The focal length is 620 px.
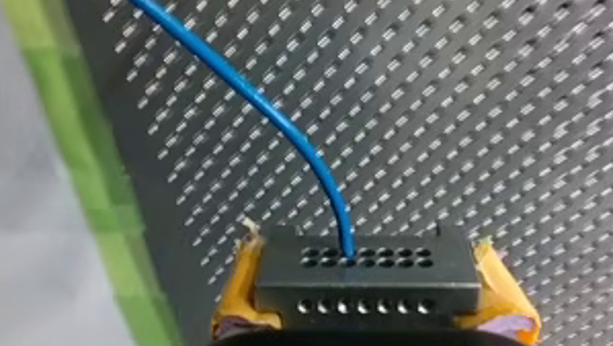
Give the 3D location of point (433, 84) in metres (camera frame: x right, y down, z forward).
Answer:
(0.081, -0.056, 0.390)

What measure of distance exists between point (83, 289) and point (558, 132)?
39.8 cm

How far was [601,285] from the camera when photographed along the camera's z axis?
0.45 meters

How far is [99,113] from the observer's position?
0.43 meters

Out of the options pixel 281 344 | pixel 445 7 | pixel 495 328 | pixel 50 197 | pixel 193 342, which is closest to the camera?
pixel 281 344

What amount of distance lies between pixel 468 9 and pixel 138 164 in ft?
0.82

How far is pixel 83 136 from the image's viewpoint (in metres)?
0.44

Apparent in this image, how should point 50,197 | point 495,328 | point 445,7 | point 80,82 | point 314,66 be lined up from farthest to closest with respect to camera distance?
point 50,197
point 80,82
point 314,66
point 445,7
point 495,328

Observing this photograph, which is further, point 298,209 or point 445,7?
point 298,209

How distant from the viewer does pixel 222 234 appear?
18.72 inches

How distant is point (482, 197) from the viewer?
42.5 cm

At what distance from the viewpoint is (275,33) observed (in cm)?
38.2

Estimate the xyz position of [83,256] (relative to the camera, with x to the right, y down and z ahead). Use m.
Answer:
(-0.179, 0.068, 0.512)

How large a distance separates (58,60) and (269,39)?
140 millimetres

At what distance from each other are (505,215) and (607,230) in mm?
73

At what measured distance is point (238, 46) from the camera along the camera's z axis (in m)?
0.39

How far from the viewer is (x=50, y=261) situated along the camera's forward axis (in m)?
0.52

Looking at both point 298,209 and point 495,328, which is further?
point 298,209

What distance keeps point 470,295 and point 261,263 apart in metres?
0.04

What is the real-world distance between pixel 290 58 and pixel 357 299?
29.4 centimetres

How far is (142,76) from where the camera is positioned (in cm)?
41.1

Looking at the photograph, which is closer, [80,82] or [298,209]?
[80,82]

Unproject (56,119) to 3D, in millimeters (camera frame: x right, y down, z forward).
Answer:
(-171, -37, 440)
